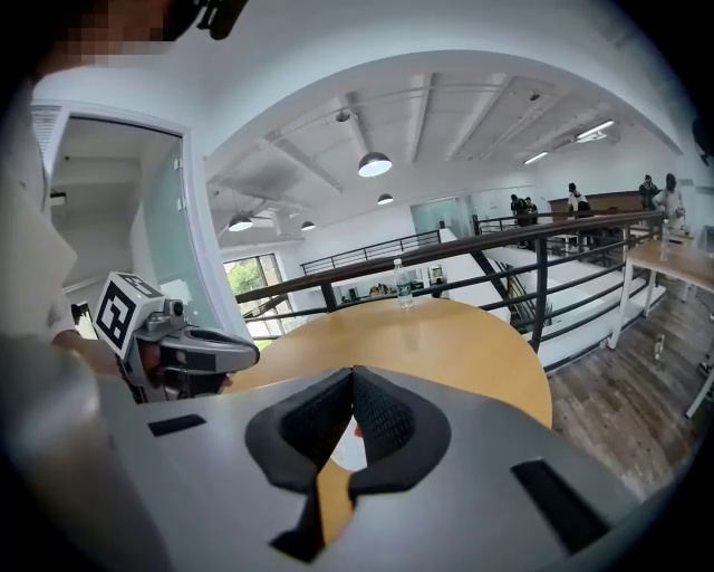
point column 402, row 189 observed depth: 5.54 m
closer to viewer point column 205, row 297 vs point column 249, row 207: point column 205, row 297
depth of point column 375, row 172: 2.39 m
